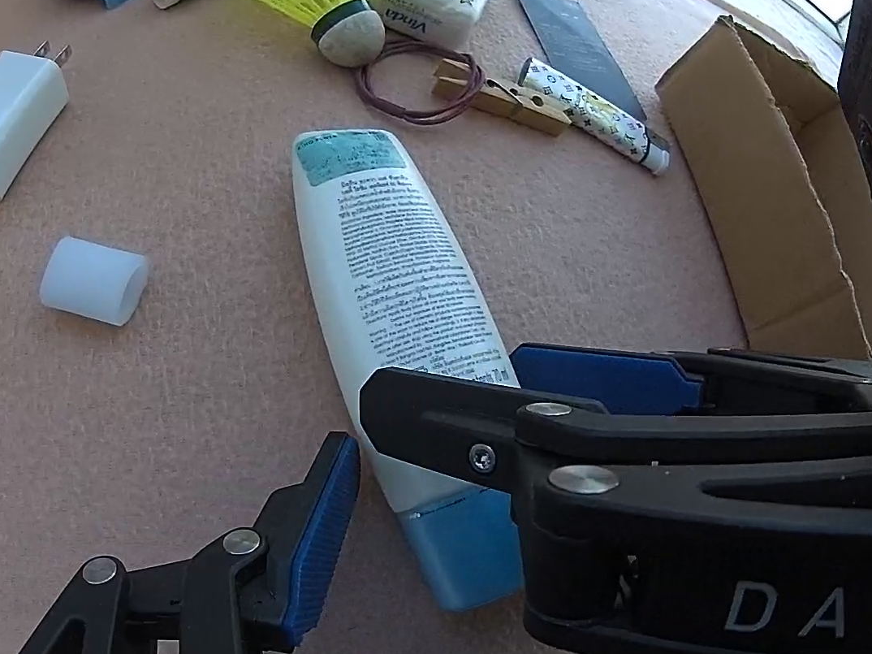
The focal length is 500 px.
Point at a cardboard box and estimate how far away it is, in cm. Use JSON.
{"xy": [815, 268], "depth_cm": 16.9}
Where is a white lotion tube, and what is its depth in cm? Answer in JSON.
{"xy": [395, 293], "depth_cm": 12.7}
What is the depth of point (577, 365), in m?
0.14
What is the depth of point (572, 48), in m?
0.24
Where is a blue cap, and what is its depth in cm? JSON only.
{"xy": [463, 539], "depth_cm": 11.4}
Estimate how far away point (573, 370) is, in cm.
14.0
